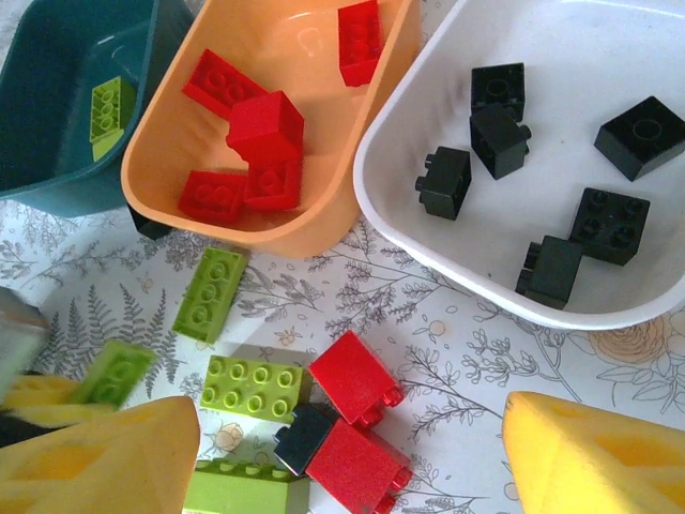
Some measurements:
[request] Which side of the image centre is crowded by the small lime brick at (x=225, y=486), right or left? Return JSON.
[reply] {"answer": "left"}
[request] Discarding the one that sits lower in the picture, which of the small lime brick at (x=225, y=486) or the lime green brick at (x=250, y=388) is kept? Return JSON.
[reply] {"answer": "the lime green brick"}
